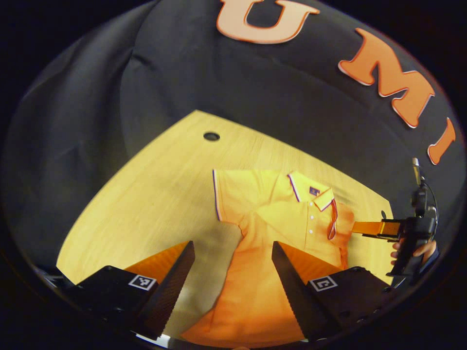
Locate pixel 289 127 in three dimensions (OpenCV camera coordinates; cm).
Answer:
(20.7, -20.1, 53.0)

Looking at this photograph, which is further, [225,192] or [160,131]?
[160,131]

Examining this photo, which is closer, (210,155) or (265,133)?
(210,155)

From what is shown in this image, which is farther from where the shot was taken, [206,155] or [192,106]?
[192,106]

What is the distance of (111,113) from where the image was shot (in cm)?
46.3

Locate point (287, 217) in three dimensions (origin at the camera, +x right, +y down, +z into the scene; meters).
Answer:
(0.132, 0.115, 0.349)

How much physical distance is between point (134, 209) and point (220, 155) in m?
0.285

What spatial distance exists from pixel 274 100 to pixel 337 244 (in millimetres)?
543

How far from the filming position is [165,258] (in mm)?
102

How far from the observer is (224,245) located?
271mm

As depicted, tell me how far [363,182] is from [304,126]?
1.461ft

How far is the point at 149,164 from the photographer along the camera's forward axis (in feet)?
1.172

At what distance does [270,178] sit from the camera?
42.9cm

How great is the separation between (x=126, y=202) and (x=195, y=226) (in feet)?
0.526

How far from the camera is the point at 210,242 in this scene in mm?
268

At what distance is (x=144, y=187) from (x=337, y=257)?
51.8 centimetres

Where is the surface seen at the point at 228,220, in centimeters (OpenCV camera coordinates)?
(-1.0, 10.8, 31.0)

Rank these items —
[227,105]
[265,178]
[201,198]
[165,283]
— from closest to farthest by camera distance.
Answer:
[165,283] < [201,198] < [265,178] < [227,105]

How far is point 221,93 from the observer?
1.651ft

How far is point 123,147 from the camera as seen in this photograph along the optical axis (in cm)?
60.5

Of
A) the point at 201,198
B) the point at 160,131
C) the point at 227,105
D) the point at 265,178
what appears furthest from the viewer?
the point at 160,131

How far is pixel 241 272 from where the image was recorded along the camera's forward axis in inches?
9.21

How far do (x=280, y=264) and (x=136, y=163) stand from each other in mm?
393
